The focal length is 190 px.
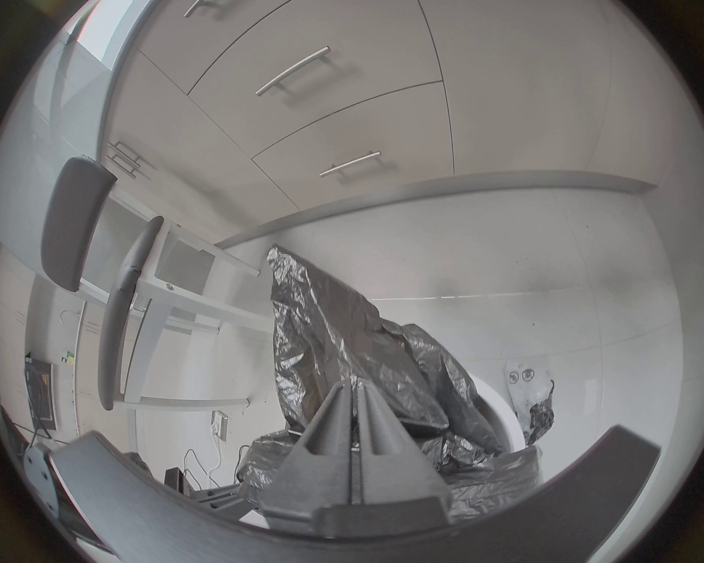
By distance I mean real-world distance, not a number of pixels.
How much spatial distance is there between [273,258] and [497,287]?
1.466ft

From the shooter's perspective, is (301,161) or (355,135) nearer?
(355,135)

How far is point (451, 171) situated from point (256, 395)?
2.773ft

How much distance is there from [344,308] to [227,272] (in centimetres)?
94.5

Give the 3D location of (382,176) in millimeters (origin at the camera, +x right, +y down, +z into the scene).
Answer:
(76, -256, 426)

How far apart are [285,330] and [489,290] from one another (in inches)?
16.83

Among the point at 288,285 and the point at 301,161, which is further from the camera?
the point at 301,161

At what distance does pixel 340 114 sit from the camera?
0.947 ft

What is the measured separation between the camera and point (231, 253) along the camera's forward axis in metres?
0.918

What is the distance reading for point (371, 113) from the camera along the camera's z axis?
282 millimetres

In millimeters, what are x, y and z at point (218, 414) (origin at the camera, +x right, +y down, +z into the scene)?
(-523, 522, 553)

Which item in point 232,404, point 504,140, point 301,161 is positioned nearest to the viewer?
point 504,140

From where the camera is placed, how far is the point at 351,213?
24.99 inches

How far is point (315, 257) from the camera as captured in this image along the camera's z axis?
63.0 cm

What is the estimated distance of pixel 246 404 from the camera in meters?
0.508

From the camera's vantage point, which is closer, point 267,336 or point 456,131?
point 456,131

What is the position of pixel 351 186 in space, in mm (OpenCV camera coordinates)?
(-2, -250, 469)

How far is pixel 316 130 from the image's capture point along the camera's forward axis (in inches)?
12.77

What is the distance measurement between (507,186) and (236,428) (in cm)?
117.1

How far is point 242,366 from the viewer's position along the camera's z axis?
596 millimetres

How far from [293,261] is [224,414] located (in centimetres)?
78.6

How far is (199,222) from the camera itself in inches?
25.43

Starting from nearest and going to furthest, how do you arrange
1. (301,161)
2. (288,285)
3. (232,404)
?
(288,285) < (301,161) < (232,404)
